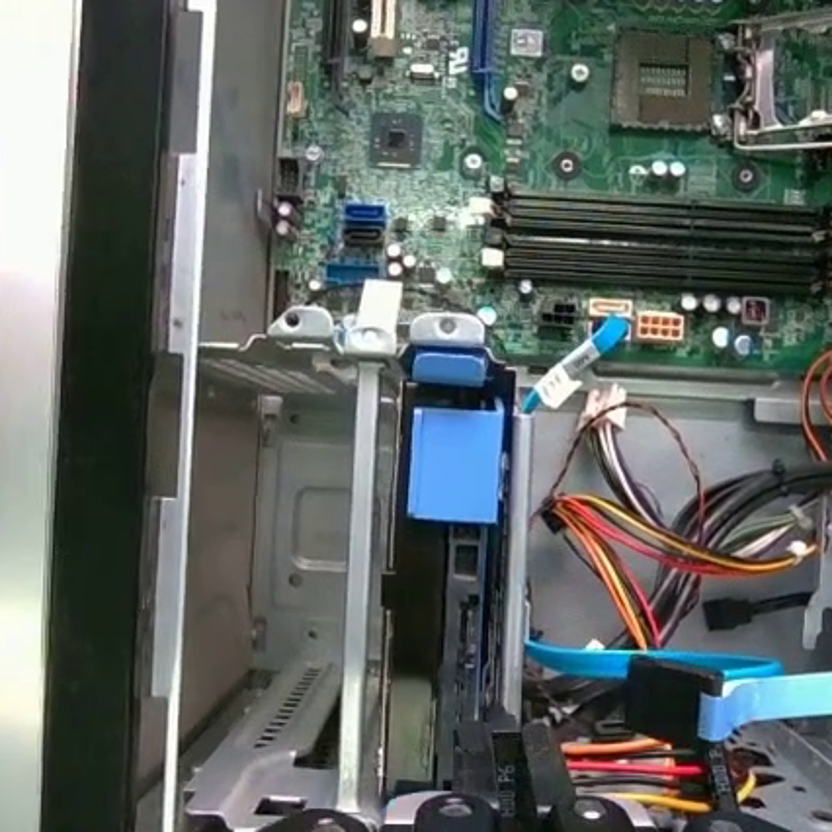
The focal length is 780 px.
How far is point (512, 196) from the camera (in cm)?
31.5
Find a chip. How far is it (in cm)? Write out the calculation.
Pixel: (665, 73)
Endpoints: (614, 77), (712, 83)
Size in pixels = sqrt((712 - 614)^2 + (83 - 77)^2) = 98 px
Actual size ≈ 4.1 cm
Depth = focal length * actual size / size in pixels = 780 * 4.1 / 98 = 32.6 cm
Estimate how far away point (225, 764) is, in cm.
21.1
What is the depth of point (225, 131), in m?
0.263
